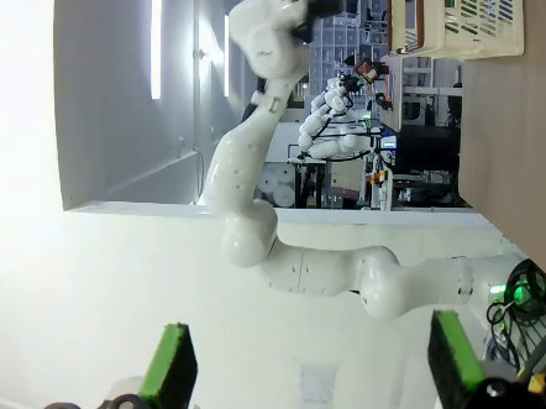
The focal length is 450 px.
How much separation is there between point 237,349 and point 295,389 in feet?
0.914

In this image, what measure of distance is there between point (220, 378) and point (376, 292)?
3.459 feet

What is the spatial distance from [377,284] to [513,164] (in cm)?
35.0

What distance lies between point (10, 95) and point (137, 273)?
1017 millimetres

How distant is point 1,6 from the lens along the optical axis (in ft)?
5.592

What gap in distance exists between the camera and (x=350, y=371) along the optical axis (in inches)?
62.61

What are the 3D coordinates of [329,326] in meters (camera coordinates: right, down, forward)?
(0.202, 0.440, 1.567)

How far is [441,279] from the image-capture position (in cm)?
87.2

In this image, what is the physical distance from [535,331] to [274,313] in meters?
0.982

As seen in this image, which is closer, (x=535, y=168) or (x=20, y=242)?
(x=535, y=168)

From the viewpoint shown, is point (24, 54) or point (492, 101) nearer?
point (492, 101)

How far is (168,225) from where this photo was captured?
5.290ft

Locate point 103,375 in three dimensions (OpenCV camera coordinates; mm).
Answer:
(-755, 768, 1818)

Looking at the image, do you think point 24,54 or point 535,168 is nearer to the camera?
point 535,168

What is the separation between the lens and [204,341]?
1.666 meters

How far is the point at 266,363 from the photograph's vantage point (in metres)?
1.640

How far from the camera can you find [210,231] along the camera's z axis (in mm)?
1573

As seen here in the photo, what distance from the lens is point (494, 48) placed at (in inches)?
25.03

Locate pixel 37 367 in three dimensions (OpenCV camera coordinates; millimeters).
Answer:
(-1157, 817, 1916)

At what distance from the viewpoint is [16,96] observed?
5.775 ft

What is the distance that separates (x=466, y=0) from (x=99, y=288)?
5.440 feet
